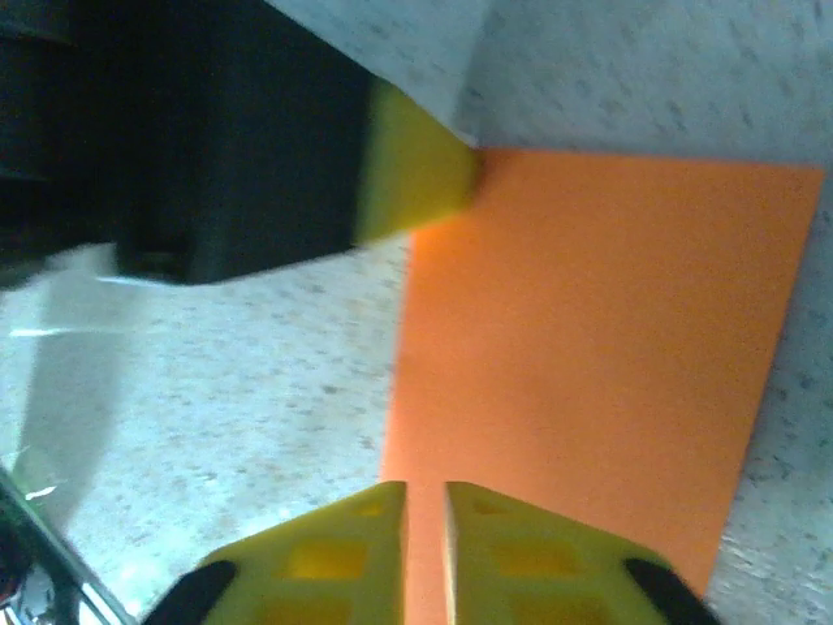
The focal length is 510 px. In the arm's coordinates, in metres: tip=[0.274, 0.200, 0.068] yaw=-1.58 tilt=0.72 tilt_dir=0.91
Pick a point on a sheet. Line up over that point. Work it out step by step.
Sheet: pixel (586, 352)
Where the gripper would land: (544, 434)
Gap right in the picture: about 0.011 m
Gap up in the picture: about 0.023 m
Picture right, in the arm's axes = (cos(yaw), sin(yaw)) = (cos(-1.58), sin(-1.58)) = (-0.009, -1.000)
Picture up, in the arm's axes = (-sin(yaw), cos(yaw)) = (1.000, -0.009)
Move = gap right * picture right + gap up * picture up = 0.011 * (-0.009, -1.000) + 0.023 * (1.000, -0.009) = (0.023, -0.011) m
Target = tip + move = (0.274, 0.200) + (0.023, -0.011) = (0.297, 0.189) m
Length of the move = sqrt(0.023^2 + (-0.011)^2) = 0.025 m
Lined up before moving (within 0.02 m)? 0.025 >= 0.02, so no
